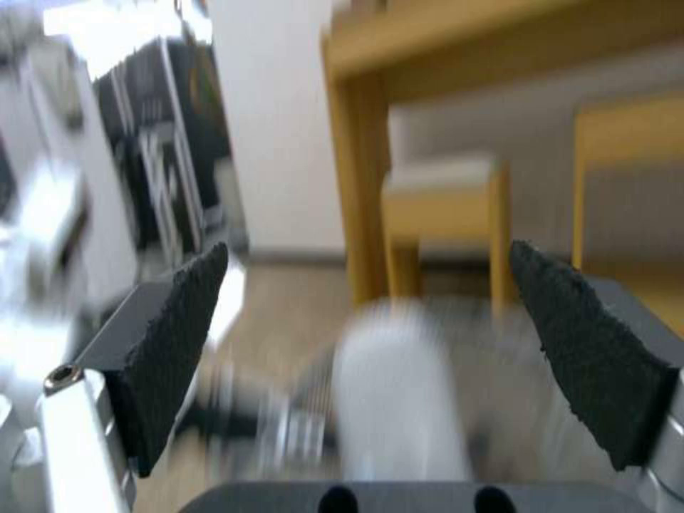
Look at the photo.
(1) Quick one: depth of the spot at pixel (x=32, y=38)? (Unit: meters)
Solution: Its depth is about 1.640 meters.
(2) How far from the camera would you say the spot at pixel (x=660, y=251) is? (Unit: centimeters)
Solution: Maybe 111.8 centimeters.
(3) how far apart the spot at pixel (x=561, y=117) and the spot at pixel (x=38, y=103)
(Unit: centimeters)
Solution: 226.1 centimeters
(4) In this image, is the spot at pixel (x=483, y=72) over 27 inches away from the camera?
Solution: Yes.
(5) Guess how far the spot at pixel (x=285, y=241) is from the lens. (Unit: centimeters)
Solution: I'd say 203.1 centimeters.
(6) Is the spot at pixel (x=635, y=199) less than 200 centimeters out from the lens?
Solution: Yes.
